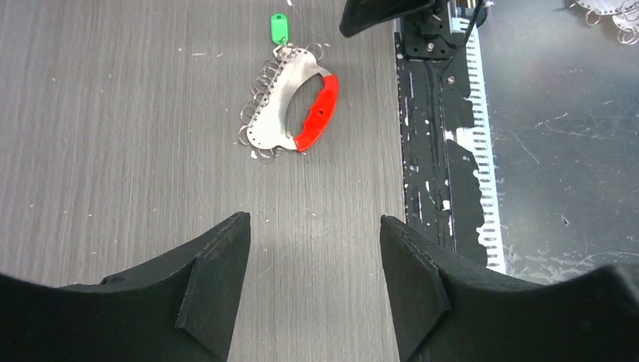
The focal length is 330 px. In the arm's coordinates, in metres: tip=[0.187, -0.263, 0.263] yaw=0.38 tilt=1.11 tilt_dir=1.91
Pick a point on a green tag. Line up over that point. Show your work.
Green tag: pixel (278, 19)
Spot straight below the gripper: (299, 245)
Offset right in the image ≈ -0.034 m
Offset up in the image ≈ 0.300 m
Image right, in the arm's axes = (cos(yaw), sin(yaw)) = (cos(0.38), sin(0.38)) = (0.929, 0.371)
Image up, in the arm's axes = (-sin(yaw), cos(yaw)) = (-0.371, 0.929)
Move = offset right * image right + offset up * image up = -0.034 * (0.929, 0.371) + 0.300 * (-0.371, 0.929) = (-0.143, 0.266) m
Goal = tip + move = (0.187, -0.263) + (-0.143, 0.266) = (0.044, 0.003) m
Distance to move = sqrt((-0.143)^2 + 0.266^2) = 0.302 m
Lined up already (within 0.02 m)? 0.302 >= 0.02, so no
